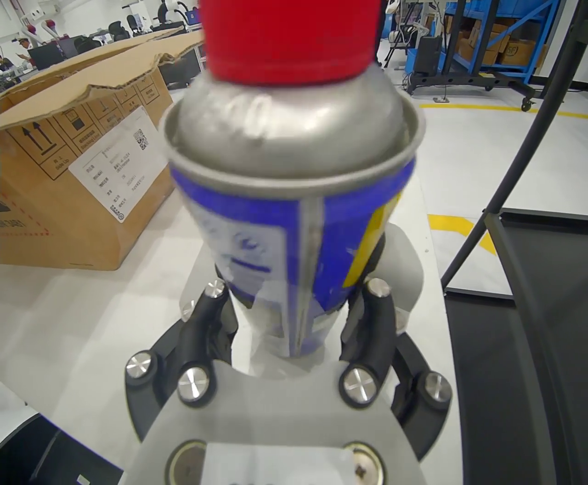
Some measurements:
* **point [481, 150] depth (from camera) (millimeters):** 1319
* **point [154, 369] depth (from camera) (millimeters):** 69
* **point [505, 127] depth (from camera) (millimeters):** 1466
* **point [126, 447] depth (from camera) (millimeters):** 137
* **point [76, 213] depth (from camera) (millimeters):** 193
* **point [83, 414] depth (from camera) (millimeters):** 152
